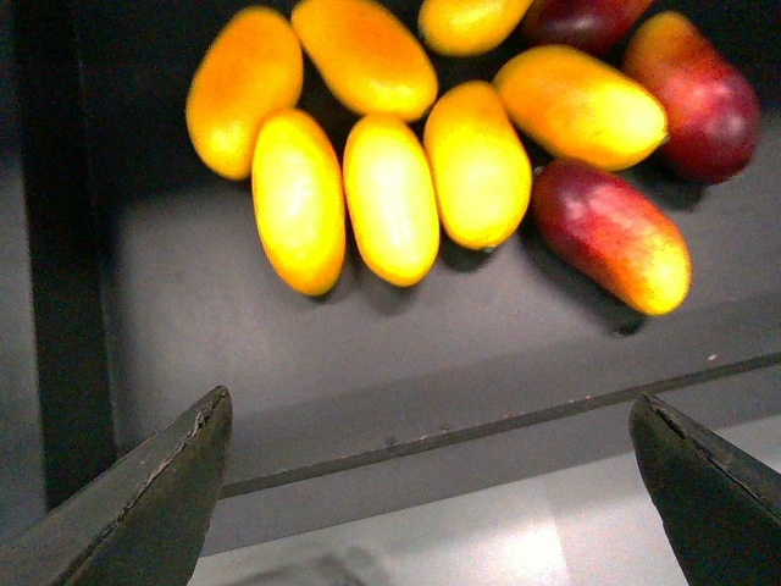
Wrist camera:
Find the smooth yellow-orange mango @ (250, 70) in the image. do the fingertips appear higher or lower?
lower
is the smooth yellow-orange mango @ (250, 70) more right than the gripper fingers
no
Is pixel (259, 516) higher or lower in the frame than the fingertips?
lower
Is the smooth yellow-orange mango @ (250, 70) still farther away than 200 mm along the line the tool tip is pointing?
yes
